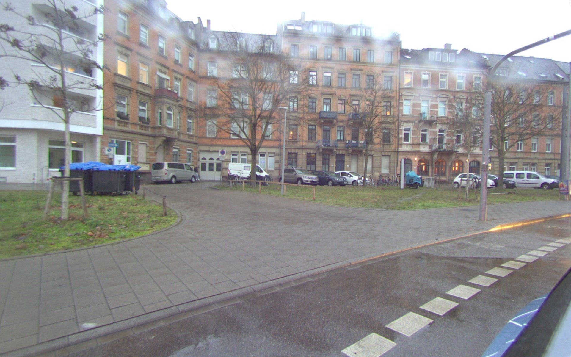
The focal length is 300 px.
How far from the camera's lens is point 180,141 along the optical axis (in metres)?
33.9

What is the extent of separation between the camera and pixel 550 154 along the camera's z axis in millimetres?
42508

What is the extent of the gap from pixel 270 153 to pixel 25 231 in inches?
1277

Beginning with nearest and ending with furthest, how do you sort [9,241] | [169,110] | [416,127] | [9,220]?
[9,241] → [9,220] → [169,110] → [416,127]

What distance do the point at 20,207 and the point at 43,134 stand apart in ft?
53.2

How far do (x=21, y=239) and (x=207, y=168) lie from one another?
31.9m

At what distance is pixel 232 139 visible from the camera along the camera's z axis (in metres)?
37.3

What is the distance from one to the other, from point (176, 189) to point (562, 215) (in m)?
19.7

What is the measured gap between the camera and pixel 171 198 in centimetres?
1391

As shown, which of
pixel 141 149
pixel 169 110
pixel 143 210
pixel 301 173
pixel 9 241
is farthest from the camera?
pixel 169 110

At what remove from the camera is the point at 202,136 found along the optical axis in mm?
36893

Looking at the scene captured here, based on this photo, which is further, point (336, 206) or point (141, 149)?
point (141, 149)

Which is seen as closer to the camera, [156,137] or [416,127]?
[156,137]

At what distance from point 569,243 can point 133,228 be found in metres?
10.1

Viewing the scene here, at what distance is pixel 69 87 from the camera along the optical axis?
697 centimetres

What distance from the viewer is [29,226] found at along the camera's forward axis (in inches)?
252

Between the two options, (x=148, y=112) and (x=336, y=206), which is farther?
(x=148, y=112)

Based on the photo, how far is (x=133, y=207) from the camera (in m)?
10.3

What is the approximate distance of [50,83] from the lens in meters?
6.51

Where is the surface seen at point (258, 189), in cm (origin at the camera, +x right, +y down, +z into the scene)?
(-149, 89, 1887)

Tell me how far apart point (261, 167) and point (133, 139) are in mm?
13431

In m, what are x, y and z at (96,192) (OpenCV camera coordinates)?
(-8.70, 0.77, 13.87)

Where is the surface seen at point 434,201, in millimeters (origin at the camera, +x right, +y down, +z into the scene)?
(7698, 1289, 14815)
